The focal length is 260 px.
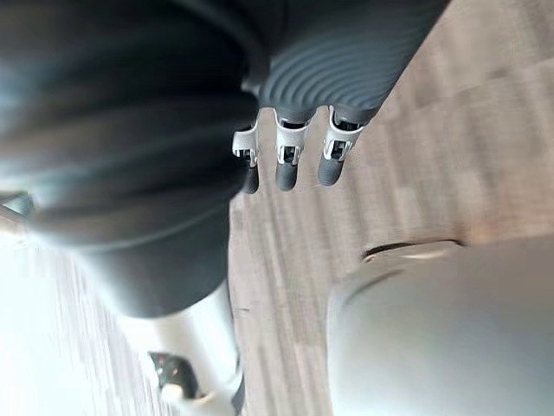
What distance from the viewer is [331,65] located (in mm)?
68

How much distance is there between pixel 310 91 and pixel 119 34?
0.165 ft

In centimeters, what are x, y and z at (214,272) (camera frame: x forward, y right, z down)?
(7.0, -1.5, 1.4)

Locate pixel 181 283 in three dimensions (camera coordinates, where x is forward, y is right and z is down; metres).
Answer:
(0.064, -0.022, 0.016)

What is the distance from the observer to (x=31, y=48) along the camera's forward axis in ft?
0.120

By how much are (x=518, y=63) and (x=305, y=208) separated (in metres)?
0.476

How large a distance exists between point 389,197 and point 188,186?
1.883 ft

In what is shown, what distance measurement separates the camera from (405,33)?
0.065 meters

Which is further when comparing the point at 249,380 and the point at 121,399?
the point at 121,399

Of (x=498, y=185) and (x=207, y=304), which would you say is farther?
(x=498, y=185)

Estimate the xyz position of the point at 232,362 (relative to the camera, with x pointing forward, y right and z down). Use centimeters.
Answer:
(8.3, -1.2, 4.5)

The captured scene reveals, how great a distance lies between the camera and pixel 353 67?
0.071 metres

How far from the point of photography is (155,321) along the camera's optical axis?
6.6 cm

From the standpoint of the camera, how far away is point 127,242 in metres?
0.055

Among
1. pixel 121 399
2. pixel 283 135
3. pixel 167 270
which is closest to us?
pixel 167 270

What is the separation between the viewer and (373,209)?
1.895 ft

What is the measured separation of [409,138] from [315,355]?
55.5 centimetres

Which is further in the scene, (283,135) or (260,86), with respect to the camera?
(283,135)

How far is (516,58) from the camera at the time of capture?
0.447 m

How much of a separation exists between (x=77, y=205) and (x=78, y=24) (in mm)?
30

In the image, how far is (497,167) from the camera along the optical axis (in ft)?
1.534

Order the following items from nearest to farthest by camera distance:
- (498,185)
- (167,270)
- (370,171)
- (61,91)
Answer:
1. (61,91)
2. (167,270)
3. (498,185)
4. (370,171)

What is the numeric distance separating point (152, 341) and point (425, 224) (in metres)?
0.571
